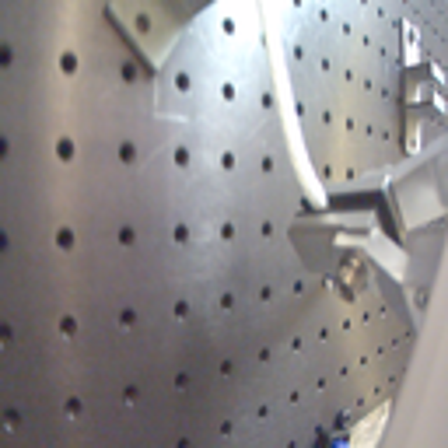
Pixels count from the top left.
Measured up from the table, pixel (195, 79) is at 0.0 inches.
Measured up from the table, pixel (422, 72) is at 0.7 inches.
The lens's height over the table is 5.3 inches.
